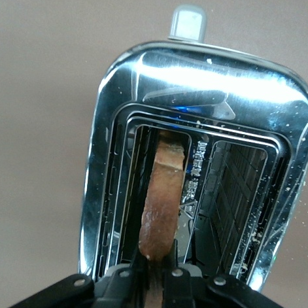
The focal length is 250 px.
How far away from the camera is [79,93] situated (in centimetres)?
34.9

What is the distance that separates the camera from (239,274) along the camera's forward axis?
7.49 inches

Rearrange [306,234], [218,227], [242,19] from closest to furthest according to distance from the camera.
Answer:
[218,227]
[242,19]
[306,234]

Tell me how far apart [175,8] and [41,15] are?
16.7 cm

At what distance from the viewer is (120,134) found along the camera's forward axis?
16.9 cm

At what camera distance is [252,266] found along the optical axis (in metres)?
0.185

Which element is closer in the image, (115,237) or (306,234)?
(115,237)

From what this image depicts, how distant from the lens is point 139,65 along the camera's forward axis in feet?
0.507

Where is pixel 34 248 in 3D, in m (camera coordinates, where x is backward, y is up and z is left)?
(-0.430, -0.156, 0.197)

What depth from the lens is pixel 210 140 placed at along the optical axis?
0.163m

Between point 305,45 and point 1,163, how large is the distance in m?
0.450

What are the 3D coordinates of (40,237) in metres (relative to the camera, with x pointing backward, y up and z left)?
(-0.422, -0.135, 0.183)

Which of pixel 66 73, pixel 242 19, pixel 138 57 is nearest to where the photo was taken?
pixel 138 57

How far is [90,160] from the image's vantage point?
17.8cm

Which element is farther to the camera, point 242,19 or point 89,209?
point 242,19

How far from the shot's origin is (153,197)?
0.140 metres

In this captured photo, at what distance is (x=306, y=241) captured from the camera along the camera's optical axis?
371mm

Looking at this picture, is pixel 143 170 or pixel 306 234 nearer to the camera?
pixel 143 170

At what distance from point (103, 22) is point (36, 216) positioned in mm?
304

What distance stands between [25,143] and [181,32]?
11.36 inches

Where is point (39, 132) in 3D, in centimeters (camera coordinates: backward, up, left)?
(-37.2, 3.0, 16.2)

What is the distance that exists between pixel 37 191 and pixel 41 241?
88mm

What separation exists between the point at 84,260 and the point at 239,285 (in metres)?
0.133
